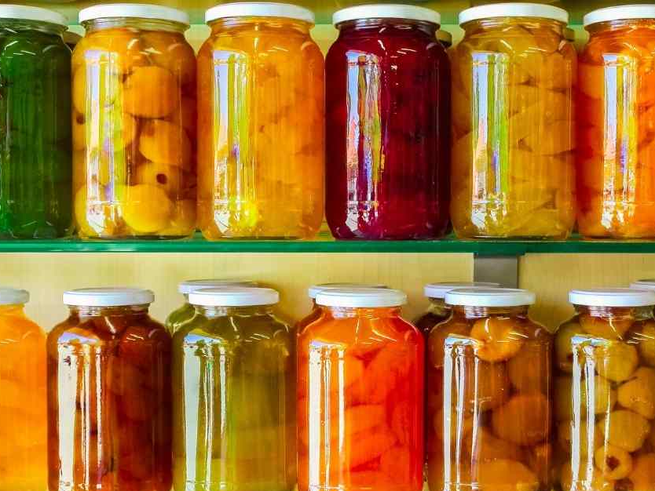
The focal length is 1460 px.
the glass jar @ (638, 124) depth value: 116.5 centimetres
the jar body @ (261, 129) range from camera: 115.8 centimetres
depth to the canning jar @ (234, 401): 119.0 centimetres
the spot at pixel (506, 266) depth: 134.7 centimetres
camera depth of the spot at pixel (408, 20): 116.6 centimetres
